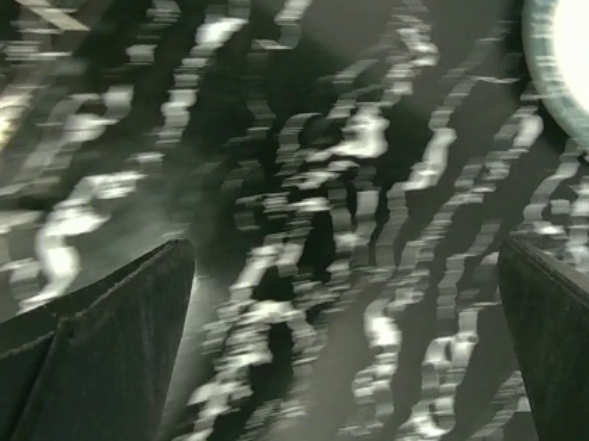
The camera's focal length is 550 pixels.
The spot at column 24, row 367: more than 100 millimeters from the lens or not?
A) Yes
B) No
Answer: B) No
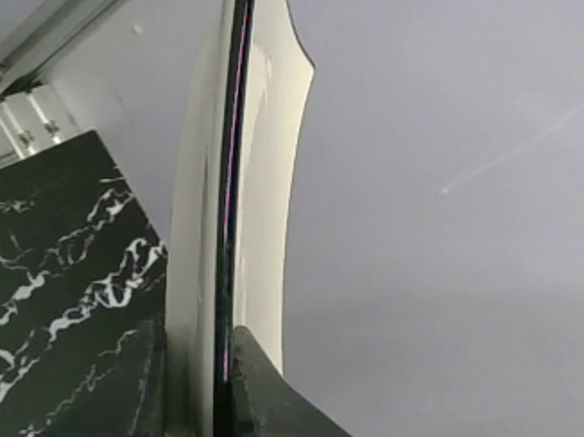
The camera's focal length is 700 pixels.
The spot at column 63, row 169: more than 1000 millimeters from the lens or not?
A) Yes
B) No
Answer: B) No
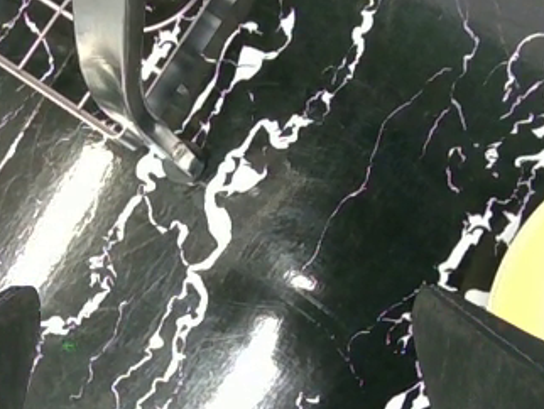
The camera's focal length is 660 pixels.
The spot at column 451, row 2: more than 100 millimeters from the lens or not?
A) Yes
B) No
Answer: A) Yes
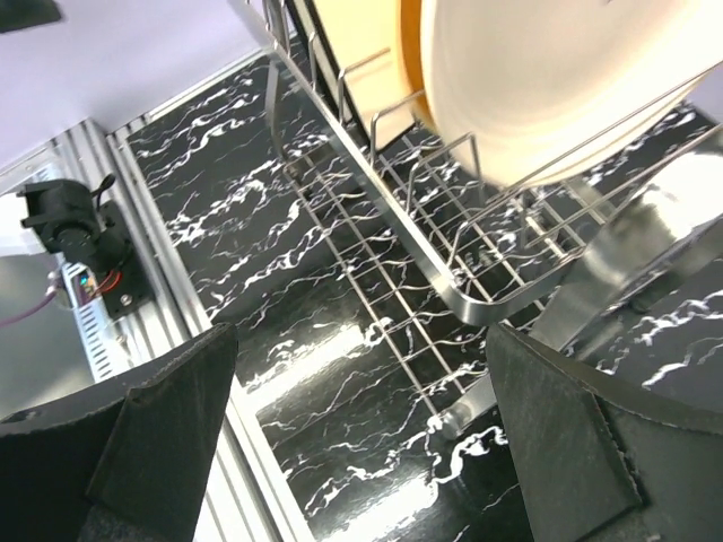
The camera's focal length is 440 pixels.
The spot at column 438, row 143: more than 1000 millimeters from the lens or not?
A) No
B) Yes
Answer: A) No
